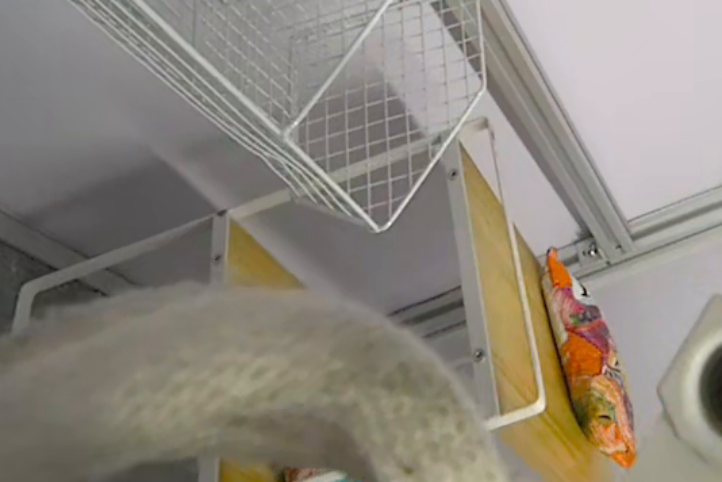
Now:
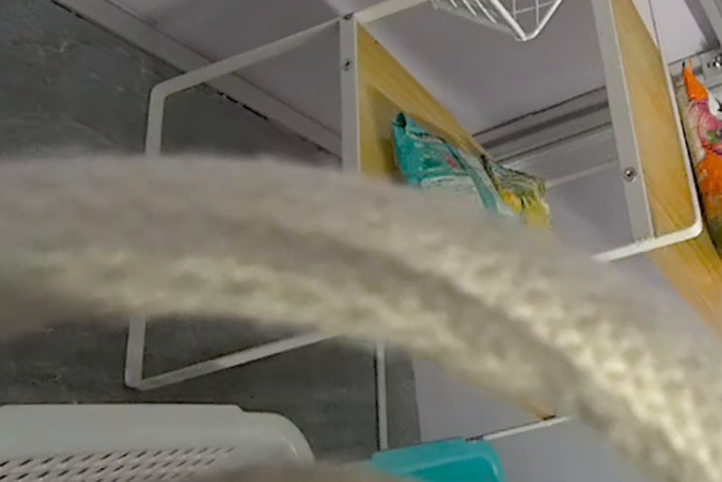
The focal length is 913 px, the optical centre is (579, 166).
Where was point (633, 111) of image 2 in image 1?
[485, 294]
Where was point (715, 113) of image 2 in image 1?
[579, 297]
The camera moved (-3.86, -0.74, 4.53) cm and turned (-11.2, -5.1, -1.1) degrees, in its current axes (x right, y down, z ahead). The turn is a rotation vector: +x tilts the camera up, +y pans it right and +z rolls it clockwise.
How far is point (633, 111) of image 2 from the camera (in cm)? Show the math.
In image 1: (485, 294)
Lens distortion: small, but non-square pixels can throw off triangulation
Estimated depth ≈ 52.0 cm
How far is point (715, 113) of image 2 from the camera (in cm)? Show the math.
In image 1: (579, 297)
Lens distortion: small, but non-square pixels can throw off triangulation
Estimated depth ≈ 68.8 cm
